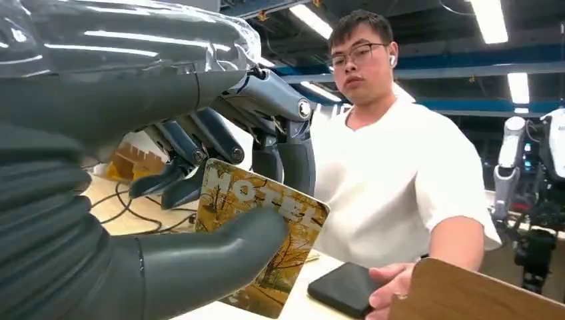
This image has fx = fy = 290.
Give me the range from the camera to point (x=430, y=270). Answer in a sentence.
It's about 5.5 inches away.
